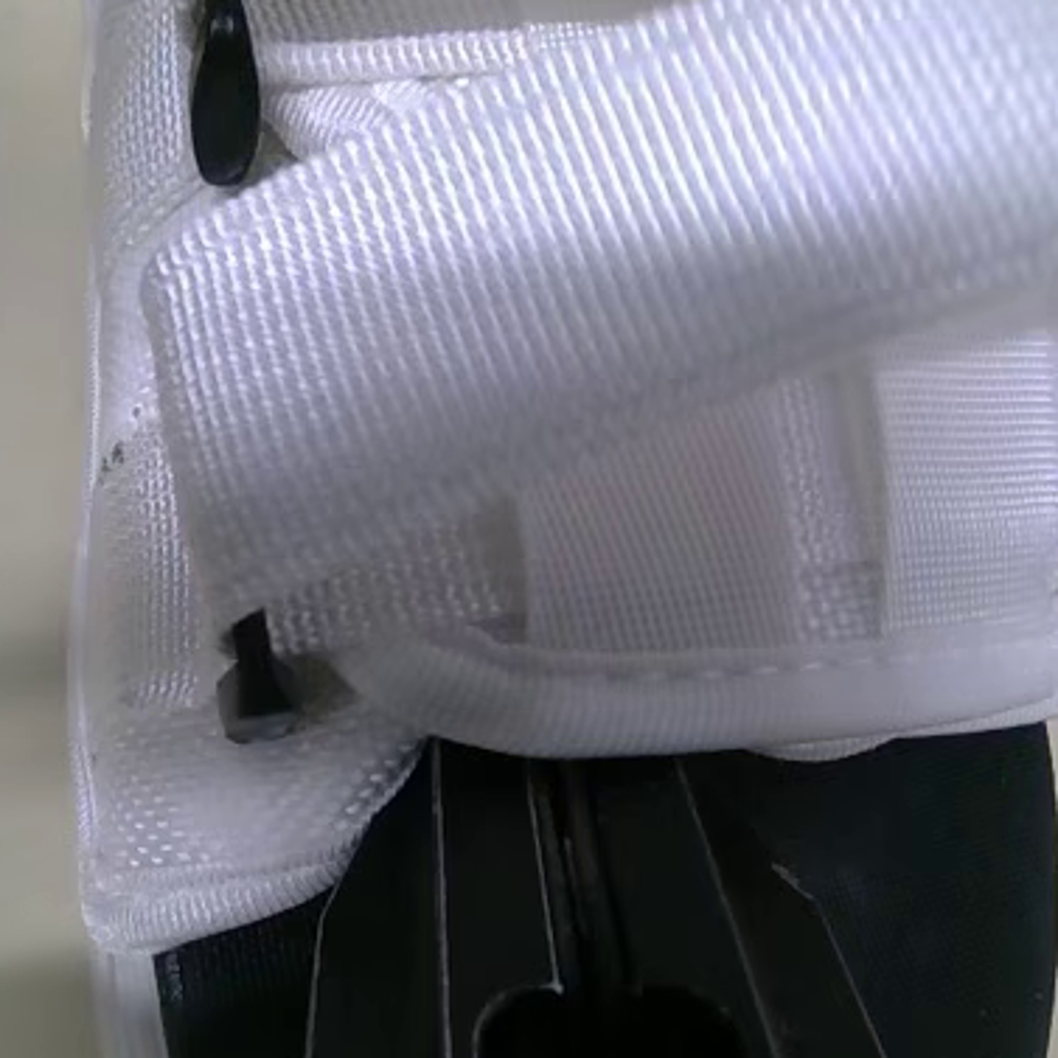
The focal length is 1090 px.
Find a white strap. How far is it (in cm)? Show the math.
Position in the image: (919, 124)
Endpoints: (661, 15), (800, 368)
Size in the image = √((800 − 661)² + (368 − 15)²) = 379 px
Physical size ≈ 2.1 cm
Depth = focal length × physical size / size in the image = 1090 × 2.1 / 379 = 6.0 cm
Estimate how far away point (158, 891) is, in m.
0.082
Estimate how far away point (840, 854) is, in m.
0.092
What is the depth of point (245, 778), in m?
0.078
